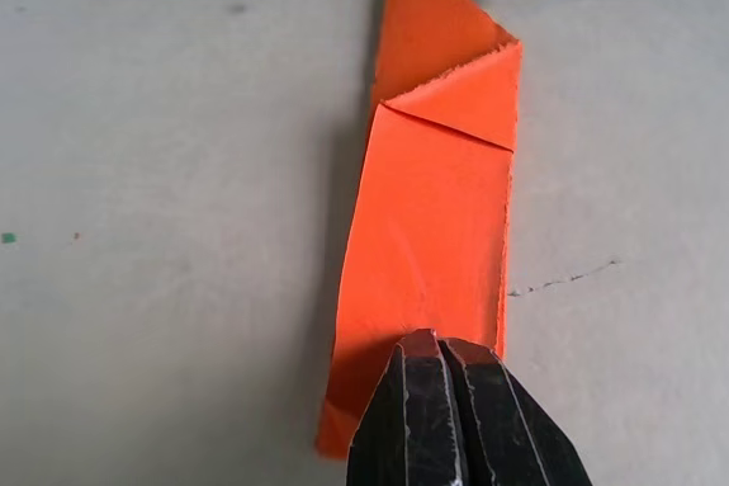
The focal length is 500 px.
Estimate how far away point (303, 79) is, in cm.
13.1
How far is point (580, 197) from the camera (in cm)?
12.7
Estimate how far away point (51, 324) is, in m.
0.103
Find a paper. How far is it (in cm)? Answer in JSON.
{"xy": [426, 249], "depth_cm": 11.4}
